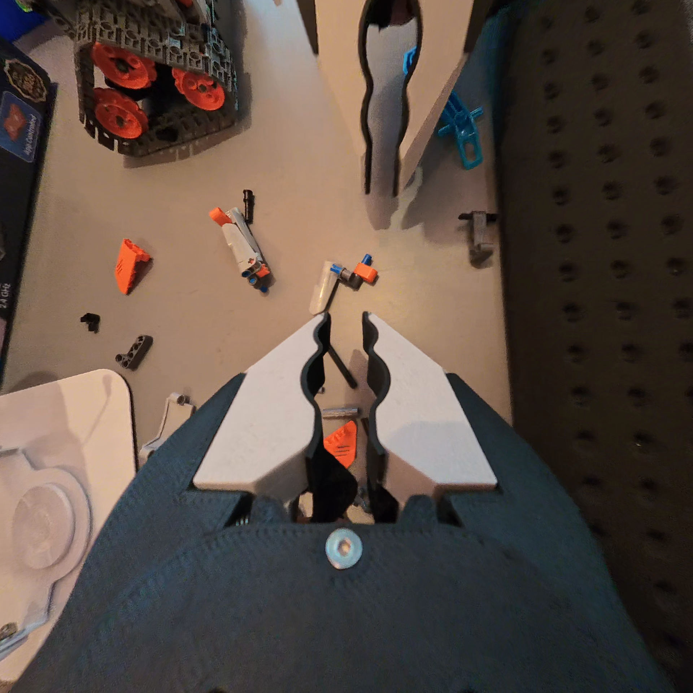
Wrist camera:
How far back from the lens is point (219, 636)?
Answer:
Approximately 4.0 cm.
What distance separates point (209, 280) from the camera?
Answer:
Approximately 23.2 cm.
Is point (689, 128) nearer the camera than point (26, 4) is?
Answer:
Yes.
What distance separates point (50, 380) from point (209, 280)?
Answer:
Approximately 17.7 cm.
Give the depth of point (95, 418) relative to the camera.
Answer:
Approximately 23.8 cm.
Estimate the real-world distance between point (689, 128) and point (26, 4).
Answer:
Approximately 38.6 cm.
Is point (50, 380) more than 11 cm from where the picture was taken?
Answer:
Yes.
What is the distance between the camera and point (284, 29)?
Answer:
Approximately 24.2 cm.
